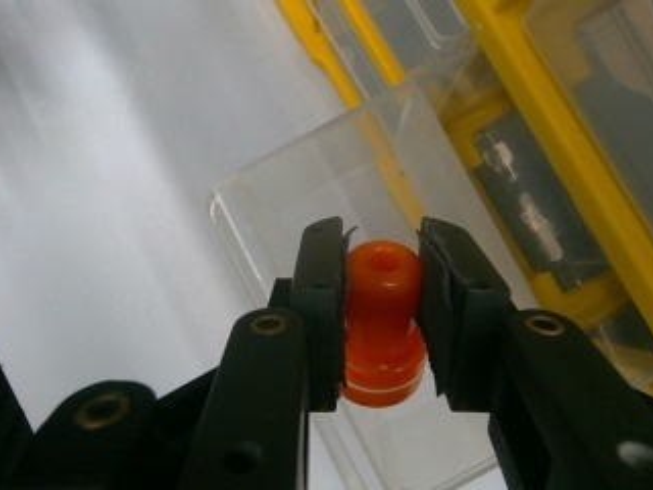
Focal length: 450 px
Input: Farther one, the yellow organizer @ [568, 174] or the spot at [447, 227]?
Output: the yellow organizer @ [568, 174]
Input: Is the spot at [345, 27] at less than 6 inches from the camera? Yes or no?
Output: no
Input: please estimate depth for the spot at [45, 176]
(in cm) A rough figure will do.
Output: about 35 centimeters
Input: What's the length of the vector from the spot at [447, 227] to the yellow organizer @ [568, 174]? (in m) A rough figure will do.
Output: about 0.05 meters
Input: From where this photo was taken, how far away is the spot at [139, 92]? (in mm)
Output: about 349 millimeters
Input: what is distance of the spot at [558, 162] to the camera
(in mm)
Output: about 129 millimeters
